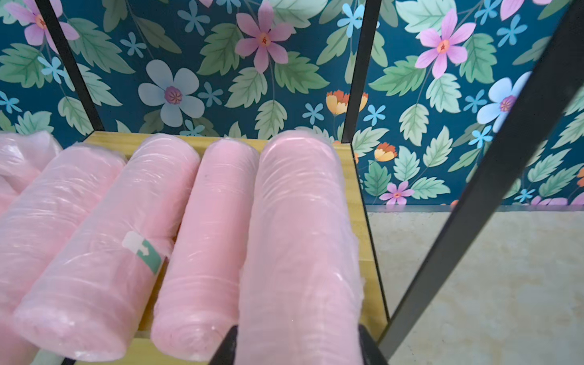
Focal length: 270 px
1. what is distance of the surface at (17,131) to the camera
Report lengths in m.
0.397
2. How far back from the lens is the surface at (149,307) in m?
0.150
3. How much is the distance from the surface at (231,81) to the surface at (172,63) in m?
0.077
4. How far is the surface at (469,229) from me, looking through this camera in m?
0.086
5. If I'm looking through this camera, how far away is the surface at (452,160) in m?
0.468
6. the camera and the surface at (231,81) less than 0.3 metres apart? (yes/no)
No.
7. What's the depth of the surface at (172,63) in this frame in m?
0.356
8. need distance the surface at (229,324) to the surface at (17,131)
Report lengths in m.
0.479
